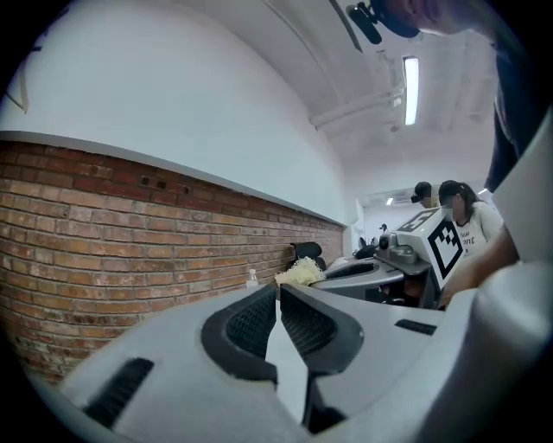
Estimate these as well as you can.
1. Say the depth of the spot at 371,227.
around 5.14 m
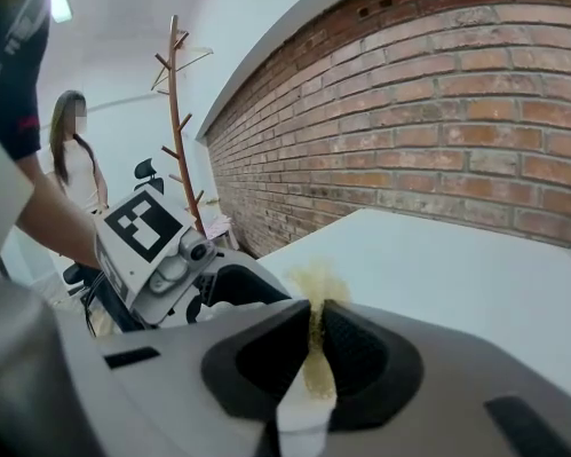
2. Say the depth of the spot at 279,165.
around 0.88 m
